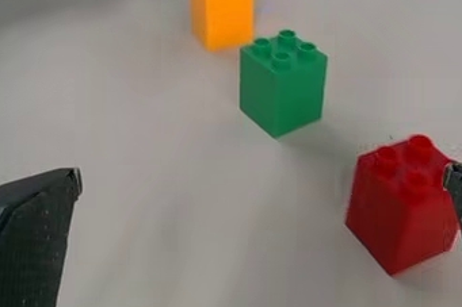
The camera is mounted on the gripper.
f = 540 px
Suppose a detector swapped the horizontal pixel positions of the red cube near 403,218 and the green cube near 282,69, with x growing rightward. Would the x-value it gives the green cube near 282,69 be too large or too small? too large
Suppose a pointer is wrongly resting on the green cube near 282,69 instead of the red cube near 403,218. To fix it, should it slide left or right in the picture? right
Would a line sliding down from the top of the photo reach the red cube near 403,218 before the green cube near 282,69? no
